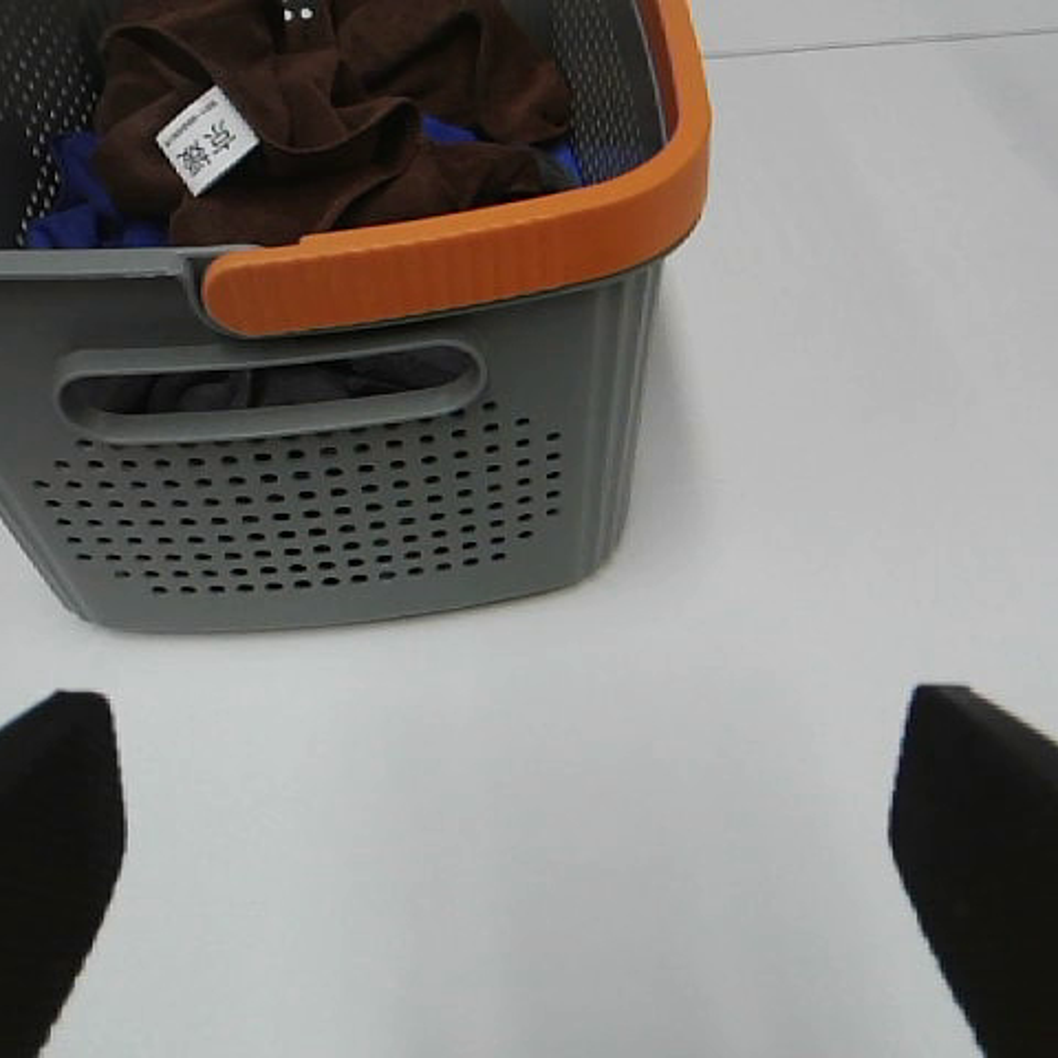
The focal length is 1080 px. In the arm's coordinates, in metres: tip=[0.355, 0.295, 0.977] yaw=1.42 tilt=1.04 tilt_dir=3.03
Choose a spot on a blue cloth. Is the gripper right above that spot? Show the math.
Blue cloth: pixel (84, 192)
Where the gripper would land: below the image
Gap right in the image ~ -0.193 m
Gap up in the image ~ 0.349 m
Image right, in the arm's axes = (cos(yaw), sin(yaw)) = (cos(1.42), sin(1.42)) = (0.150, 0.989)
Image up, in the arm's axes = (-sin(yaw), cos(yaw)) = (-0.989, 0.150)
Move = gap right * image right + gap up * image up = -0.193 * (0.150, 0.989) + 0.349 * (-0.989, 0.150) = (-0.374, -0.139) m
Goal = tip + move = (0.355, 0.295) + (-0.374, -0.139) = (-0.019, 0.156) m
Length of the move = sqrt((-0.374)**2 + (-0.139)**2) = 0.399 m
Lined up (within 0.02 m)? 0.399 >= 0.02, so no
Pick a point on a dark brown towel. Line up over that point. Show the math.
Dark brown towel: pixel (338, 113)
Where the gripper would land: below the image
Gap right in the image ~ -0.072 m
Gap up in the image ~ 0.334 m
Image right, in the arm's axes = (cos(yaw), sin(yaw)) = (cos(1.42), sin(1.42)) = (0.150, 0.989)
Image up, in the arm's axes = (-sin(yaw), cos(yaw)) = (-0.989, 0.150)
Move = gap right * image right + gap up * image up = -0.072 * (0.150, 0.989) + 0.334 * (-0.989, 0.150) = (-0.341, -0.021) m
Goal = tip + move = (0.355, 0.295) + (-0.341, -0.021) = (0.014, 0.274) m
Length of the move = sqrt((-0.341)**2 + (-0.021)**2) = 0.342 m
Lined up already (within 0.02 m)? 0.342 >= 0.02, so no
